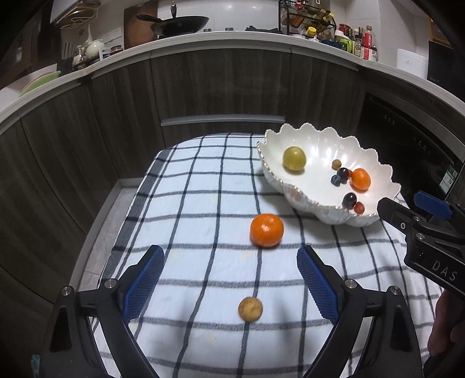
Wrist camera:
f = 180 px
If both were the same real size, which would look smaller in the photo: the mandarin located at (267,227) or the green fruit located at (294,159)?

the green fruit

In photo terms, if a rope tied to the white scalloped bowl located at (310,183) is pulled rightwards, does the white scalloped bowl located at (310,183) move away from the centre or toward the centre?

away from the centre

